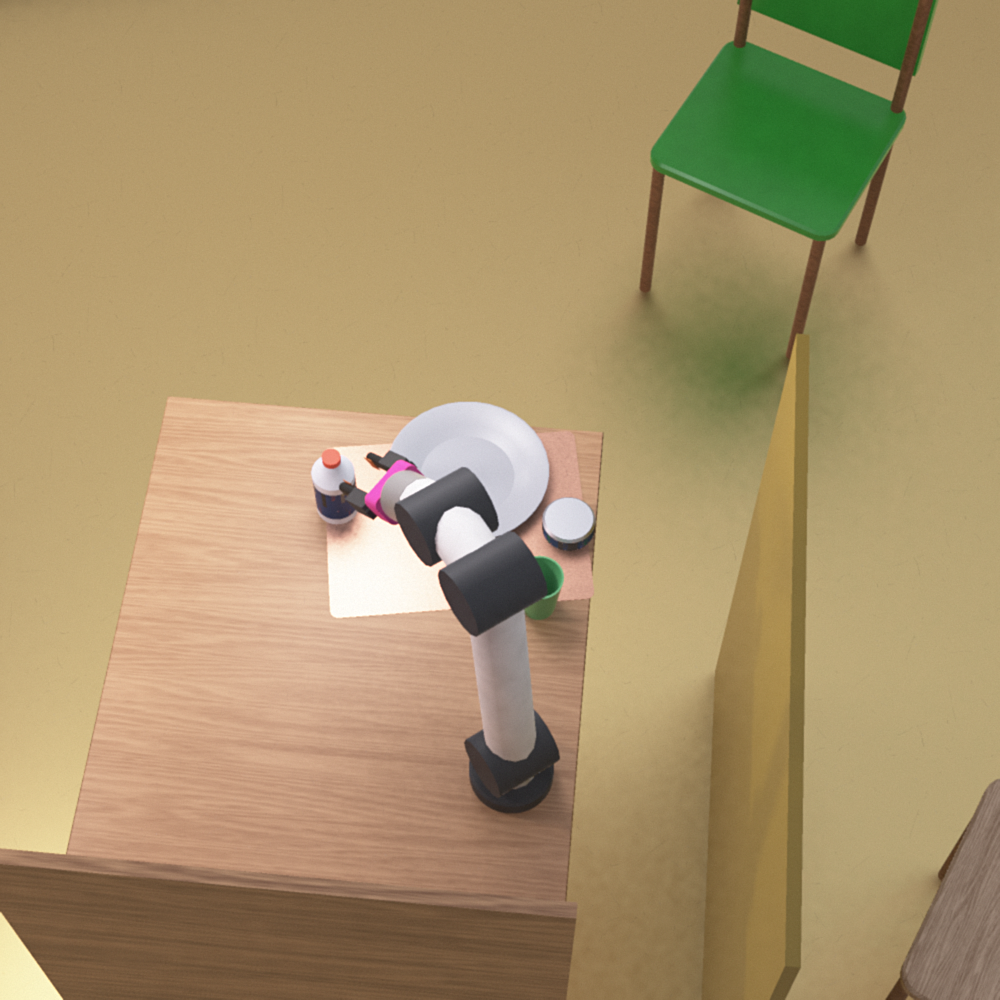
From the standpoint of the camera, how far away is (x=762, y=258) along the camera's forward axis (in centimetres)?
442.6

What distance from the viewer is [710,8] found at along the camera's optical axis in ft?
15.874

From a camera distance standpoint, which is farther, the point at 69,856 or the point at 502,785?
the point at 502,785

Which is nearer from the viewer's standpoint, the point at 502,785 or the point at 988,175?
the point at 502,785

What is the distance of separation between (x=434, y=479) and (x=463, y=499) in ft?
2.035

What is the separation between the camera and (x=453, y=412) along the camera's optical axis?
3.110 metres

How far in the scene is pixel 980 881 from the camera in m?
3.174

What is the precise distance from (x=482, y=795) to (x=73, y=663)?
1.421m

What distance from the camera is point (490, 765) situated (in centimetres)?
266.5

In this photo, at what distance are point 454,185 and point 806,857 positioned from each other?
1.844 meters

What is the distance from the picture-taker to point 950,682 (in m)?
3.867

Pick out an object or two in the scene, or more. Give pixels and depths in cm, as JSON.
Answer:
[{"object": "bottle", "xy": [328, 486], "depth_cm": 292.7}]

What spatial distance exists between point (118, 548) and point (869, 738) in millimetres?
1633

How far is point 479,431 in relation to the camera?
3.104 meters

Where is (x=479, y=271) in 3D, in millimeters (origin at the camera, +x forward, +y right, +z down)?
(4403, -48, -539)

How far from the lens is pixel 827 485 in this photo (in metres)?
4.108

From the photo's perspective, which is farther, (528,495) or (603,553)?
(603,553)

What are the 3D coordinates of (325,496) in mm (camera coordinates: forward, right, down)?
(2949, -276, -6)
